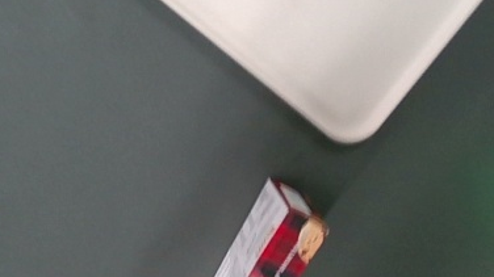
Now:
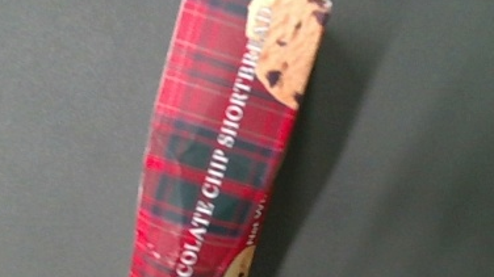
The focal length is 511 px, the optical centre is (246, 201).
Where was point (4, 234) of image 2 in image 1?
[128, 267]
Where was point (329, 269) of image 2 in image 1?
out of view
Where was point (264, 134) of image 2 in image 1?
[295, 270]
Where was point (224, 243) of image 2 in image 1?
out of view
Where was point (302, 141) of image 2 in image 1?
hidden
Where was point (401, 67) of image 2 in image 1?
[334, 217]
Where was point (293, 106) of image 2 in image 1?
[307, 262]
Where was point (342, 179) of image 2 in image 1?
hidden
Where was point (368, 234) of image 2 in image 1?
out of view
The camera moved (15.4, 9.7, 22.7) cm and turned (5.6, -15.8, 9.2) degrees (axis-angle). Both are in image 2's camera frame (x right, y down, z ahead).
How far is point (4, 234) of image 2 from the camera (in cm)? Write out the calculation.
Match in image 1: (128, 267)
Lens distortion: small
Without the rotation = (128, 267) rotated by (-5.6, 15.8, -9.2) degrees = (286, 323)
Disparity in x = 286 - 4 = 282 px
Pixels from centre = 286 - 246 = 40 px
Depth = (focal length × move right - pixels from centre × move ahead) / disparity = (511 × 15.4 - 40 × 22.7) / 282 = (7869.4 - 908) / 282 = 6961.4 / 282 = 24.7 cm
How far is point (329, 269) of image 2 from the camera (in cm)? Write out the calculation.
Match in image 1: out of view, so can't triangulate
Depth by eye ≈ 25.0 cm
